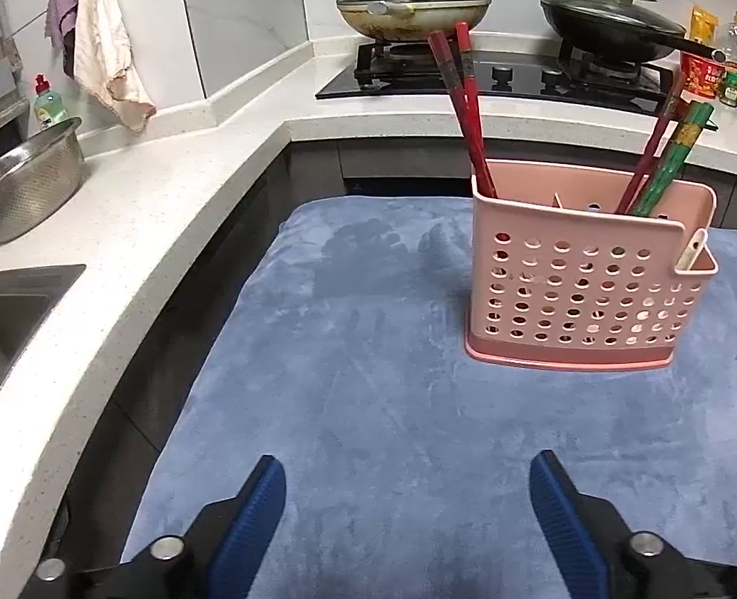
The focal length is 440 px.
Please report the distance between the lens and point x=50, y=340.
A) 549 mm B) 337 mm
B
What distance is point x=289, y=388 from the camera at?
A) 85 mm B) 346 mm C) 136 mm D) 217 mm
B
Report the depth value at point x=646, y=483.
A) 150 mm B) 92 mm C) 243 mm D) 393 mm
C
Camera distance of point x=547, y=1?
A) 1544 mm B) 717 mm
B
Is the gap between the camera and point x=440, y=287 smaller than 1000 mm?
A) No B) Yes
B
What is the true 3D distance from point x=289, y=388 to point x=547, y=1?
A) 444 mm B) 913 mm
B
